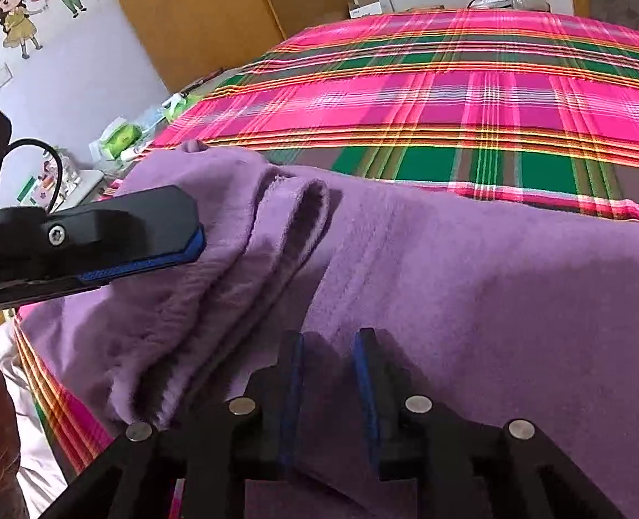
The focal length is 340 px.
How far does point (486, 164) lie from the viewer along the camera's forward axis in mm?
186

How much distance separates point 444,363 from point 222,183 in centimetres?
15.8

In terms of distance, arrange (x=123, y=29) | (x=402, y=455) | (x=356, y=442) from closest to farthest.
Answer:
(x=402, y=455) → (x=356, y=442) → (x=123, y=29)

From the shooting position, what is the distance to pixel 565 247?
110 millimetres

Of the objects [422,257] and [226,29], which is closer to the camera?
[422,257]

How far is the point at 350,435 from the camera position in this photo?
0.11 metres

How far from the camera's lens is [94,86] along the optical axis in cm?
115.5

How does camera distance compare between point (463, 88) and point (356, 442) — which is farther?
point (463, 88)

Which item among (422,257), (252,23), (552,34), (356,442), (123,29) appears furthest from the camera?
(123,29)

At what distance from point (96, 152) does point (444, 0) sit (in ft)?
5.08

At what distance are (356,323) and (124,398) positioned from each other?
11.2cm

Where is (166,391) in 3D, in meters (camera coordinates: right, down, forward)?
(-0.069, 0.060, 0.135)

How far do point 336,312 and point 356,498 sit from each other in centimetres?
7.3

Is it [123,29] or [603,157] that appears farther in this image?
[123,29]

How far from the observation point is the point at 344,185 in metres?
0.18

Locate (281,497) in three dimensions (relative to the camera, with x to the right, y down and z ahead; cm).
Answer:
(-1.5, 8.8, 10.3)

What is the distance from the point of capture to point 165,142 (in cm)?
40.4

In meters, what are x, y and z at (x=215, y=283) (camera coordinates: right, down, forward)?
(-0.050, 0.012, 0.160)

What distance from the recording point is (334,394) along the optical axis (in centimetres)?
11.9

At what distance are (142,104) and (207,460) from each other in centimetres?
176.2

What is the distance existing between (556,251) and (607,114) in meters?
0.18

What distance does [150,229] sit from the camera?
0.08 metres

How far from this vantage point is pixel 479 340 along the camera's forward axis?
108 mm
